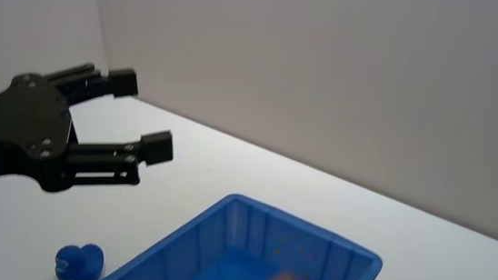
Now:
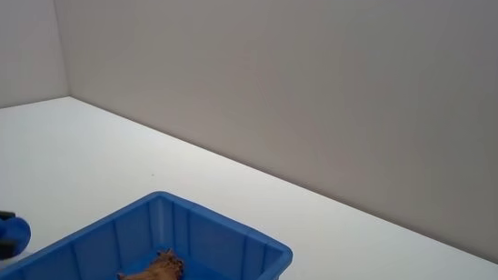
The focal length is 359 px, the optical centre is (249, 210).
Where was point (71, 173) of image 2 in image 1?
hidden
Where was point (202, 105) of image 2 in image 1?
[255, 101]
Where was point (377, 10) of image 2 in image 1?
[459, 4]
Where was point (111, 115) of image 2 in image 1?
[157, 109]
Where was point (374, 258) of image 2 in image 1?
[446, 262]
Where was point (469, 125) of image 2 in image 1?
out of view
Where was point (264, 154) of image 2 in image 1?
[320, 151]
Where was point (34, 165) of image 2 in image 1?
hidden
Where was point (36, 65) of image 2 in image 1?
[83, 60]
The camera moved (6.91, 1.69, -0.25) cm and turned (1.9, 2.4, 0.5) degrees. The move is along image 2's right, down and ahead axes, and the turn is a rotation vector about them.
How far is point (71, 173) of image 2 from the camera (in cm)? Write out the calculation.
Match in image 1: hidden, so can't triangulate
Depth ≈ 56.5 cm
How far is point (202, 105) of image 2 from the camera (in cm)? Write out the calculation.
Match in image 1: (255, 101)
Lens distortion: small
Corrected for the turn = (255, 101) rotated by (-1.9, -2.4, -0.5) degrees = (239, 114)
Disparity in x = 239 − 202 = 37 px
Pixels from centre = 239 − 249 = -10 px
Depth = (focal length × move right − pixels from centre × move ahead) / disparity = (359 × 6.91 − (-10) × (-0.25)) / 37 = (2480.69 − 2.5) / 37 = 2478.19 / 37 = 67.0 cm
